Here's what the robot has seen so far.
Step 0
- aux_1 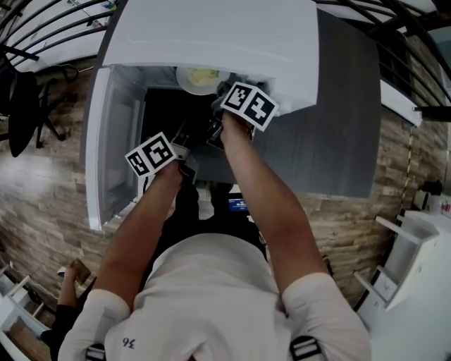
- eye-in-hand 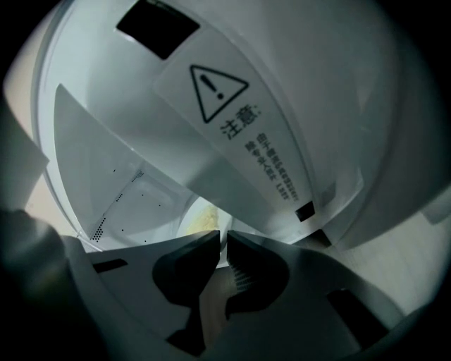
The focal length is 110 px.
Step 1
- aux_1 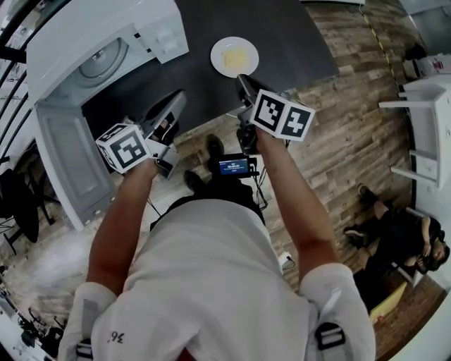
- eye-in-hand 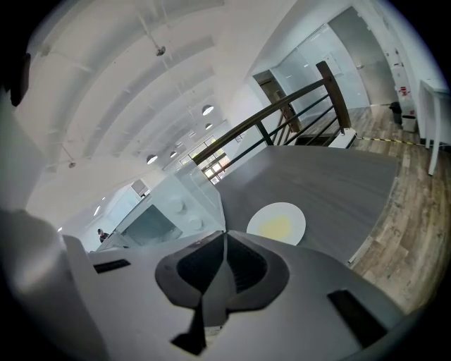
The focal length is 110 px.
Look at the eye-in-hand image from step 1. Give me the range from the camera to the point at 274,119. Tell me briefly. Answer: The camera is 2405 mm from the point at 274,119.
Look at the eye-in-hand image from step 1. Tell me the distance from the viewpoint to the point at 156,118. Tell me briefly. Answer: That's 3872 mm.
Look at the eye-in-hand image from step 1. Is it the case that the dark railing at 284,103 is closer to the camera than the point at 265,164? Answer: Nope
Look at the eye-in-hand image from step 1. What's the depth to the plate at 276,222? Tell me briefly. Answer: 262 mm.
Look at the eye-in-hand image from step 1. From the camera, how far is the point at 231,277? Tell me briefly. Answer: Its depth is about 208 mm.
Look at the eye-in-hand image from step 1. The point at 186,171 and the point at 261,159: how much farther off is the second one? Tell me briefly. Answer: 362 mm farther.
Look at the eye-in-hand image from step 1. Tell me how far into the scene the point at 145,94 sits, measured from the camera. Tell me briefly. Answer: Looks like 2435 mm.
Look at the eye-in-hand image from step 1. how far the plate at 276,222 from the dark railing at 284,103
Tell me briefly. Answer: 1211 mm or so.
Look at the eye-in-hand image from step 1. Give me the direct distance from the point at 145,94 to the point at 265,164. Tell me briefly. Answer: About 4349 mm.
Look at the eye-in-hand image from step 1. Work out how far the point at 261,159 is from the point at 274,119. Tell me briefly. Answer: Close to 2480 mm.
